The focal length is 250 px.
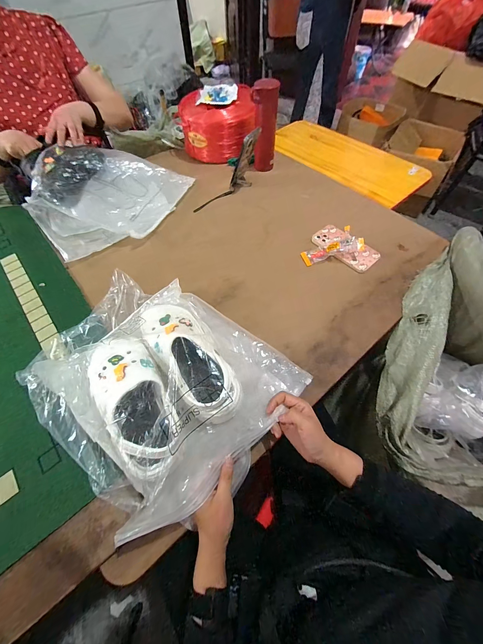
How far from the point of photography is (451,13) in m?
1.305

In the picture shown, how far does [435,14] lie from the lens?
4.405ft

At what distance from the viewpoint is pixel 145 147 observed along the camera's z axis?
0.852 meters

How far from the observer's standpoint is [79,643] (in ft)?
2.373

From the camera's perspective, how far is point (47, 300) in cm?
56.9

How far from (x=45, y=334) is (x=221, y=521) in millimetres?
485

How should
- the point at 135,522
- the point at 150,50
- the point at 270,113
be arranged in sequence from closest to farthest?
the point at 135,522
the point at 270,113
the point at 150,50

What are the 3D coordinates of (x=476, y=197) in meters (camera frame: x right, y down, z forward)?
(1.362, -0.724, 1.455)

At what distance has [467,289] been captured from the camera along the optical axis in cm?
52.9

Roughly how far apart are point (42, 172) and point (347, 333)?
33.68 inches

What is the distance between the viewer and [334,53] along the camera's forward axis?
48.12 inches

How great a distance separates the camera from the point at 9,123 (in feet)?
2.463

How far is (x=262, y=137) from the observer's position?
2.407ft

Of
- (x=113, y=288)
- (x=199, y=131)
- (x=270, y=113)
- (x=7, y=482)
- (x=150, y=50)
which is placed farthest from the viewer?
(x=150, y=50)

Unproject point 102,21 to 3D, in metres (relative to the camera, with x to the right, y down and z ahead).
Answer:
(-0.878, -1.905, 1.591)

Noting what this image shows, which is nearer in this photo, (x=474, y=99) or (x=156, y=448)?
(x=156, y=448)

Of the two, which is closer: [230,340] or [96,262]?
[230,340]

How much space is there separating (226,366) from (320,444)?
0.184 metres

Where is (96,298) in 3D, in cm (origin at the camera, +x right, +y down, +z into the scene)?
(-33.4, -5.3, 57.7)

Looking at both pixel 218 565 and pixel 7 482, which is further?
pixel 7 482

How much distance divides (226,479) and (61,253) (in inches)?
25.92

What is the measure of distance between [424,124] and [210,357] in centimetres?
199.8

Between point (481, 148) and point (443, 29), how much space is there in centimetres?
76.0
